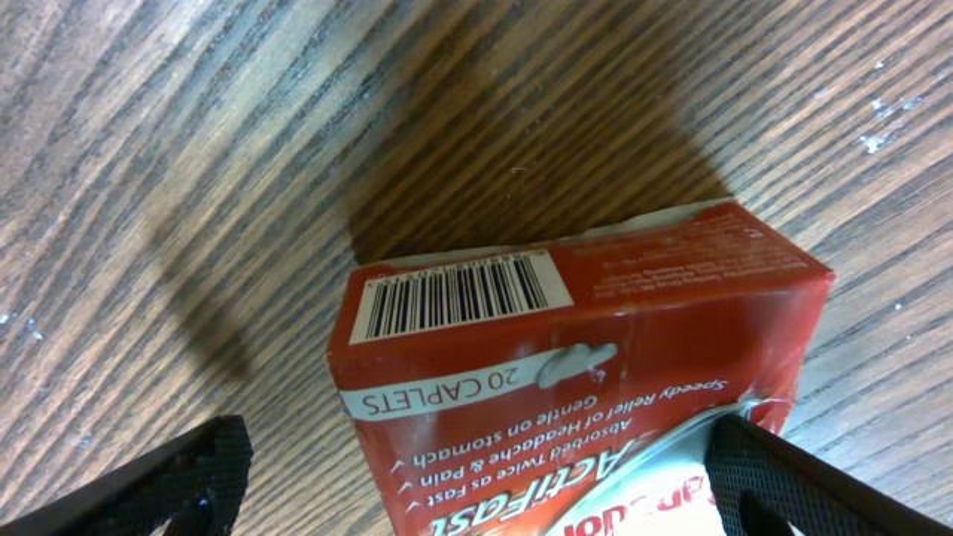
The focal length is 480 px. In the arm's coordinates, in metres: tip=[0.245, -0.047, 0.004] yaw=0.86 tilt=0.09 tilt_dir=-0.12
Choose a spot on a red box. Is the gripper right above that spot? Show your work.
Red box: pixel (524, 358)
Spot straight below the gripper: (471, 443)
Error right in the picture ≈ 0.007 m
Error up in the picture ≈ 0.034 m
Picture right, in the arm's axes = (cos(yaw), sin(yaw)) = (cos(0.86), sin(0.86)) = (0.652, 0.758)
Picture up, in the arm's axes = (-sin(yaw), cos(yaw)) = (-0.758, 0.652)
Move = error right × picture right + error up × picture up = 0.007 × (0.652, 0.758) + 0.034 × (-0.758, 0.652) = (-0.021, 0.027) m
Target = tip + move = (0.245, -0.047) + (-0.021, 0.027) = (0.224, -0.020) m
Distance to move = √((-0.021)² + 0.027²) = 0.034 m
Lined up (within 0.02 m)? 0.034 ≥ 0.02, so no
